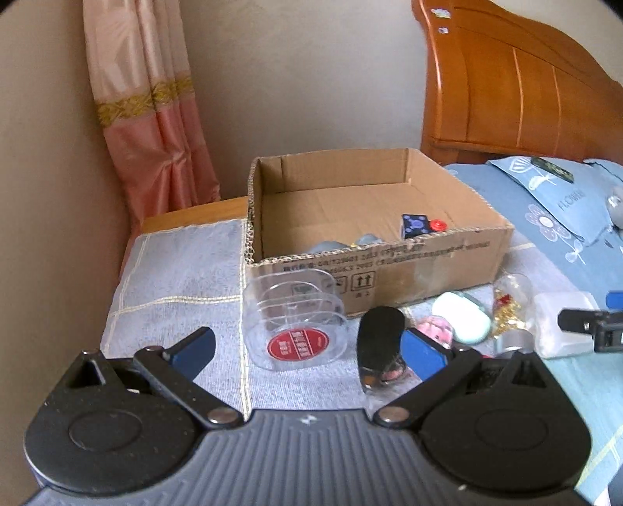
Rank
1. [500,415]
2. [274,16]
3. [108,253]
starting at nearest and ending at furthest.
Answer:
[500,415] → [108,253] → [274,16]

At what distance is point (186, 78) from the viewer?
22.15 inches

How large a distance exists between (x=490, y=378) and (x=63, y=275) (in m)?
0.60

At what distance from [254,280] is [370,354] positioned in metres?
0.10

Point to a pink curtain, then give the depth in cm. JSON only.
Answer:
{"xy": [156, 129], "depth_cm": 51.8}

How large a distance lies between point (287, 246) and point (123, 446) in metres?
0.28

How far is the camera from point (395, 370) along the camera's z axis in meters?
0.20

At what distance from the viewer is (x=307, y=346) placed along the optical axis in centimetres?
19.9

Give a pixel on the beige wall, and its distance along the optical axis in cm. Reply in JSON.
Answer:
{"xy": [304, 74], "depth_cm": 76.9}

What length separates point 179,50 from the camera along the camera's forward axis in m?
0.51

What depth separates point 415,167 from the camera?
1.377 ft

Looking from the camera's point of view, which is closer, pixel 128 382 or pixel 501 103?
pixel 128 382

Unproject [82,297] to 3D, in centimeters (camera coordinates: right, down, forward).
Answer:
(-44.5, 7.2, 44.2)

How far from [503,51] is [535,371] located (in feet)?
3.59

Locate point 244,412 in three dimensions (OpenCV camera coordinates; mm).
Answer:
(-47, 113, 193)

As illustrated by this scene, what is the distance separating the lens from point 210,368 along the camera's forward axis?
22.2 centimetres

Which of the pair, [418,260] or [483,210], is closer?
[418,260]

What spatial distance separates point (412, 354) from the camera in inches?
4.73

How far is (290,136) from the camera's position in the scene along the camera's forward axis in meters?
0.89
